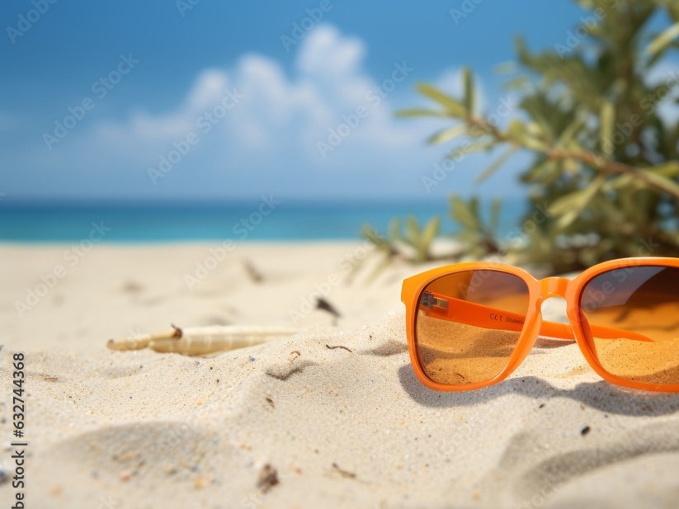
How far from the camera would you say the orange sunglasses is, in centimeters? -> 29.1
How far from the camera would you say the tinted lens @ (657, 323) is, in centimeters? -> 30.2
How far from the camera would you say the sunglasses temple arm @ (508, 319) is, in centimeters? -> 30.3
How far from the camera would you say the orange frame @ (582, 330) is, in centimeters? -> 27.6
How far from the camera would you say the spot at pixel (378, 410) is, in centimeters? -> 27.4
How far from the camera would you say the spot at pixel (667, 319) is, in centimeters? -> 29.9
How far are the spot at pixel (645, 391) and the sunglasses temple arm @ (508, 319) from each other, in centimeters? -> 6.4
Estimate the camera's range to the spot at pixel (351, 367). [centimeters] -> 29.5
